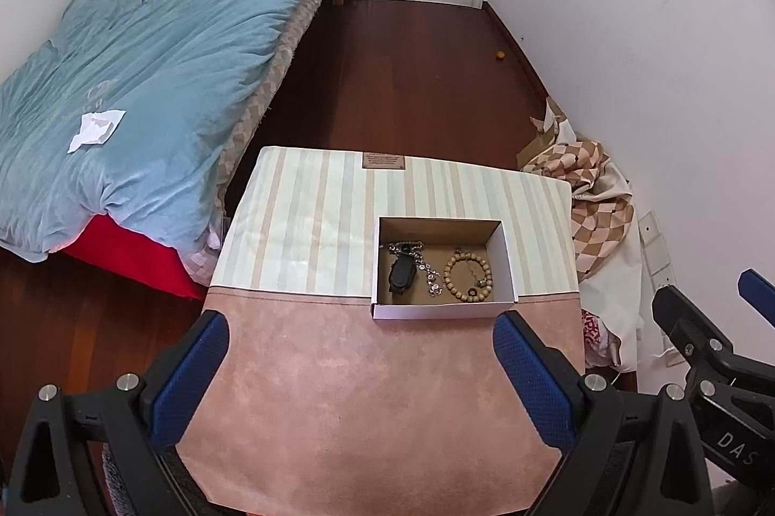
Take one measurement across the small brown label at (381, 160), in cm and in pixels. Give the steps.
Actual span ≈ 7.5 cm
Opposite edges: (362, 160), (405, 161)
Span in the image = √((405 − 362)² + (161 − 160)²) = 43 px
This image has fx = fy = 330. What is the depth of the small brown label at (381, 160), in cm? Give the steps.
Depth = focal length × actual span / span in the image = 330 × 7.5 / 43 = 57.6 cm
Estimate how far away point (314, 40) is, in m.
1.694
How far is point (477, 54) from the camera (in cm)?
161.4
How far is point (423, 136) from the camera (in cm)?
124.7
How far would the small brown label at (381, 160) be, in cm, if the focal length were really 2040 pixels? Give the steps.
Depth = focal length × actual span / span in the image = 2040 × 7.5 / 43 = 355.8 cm
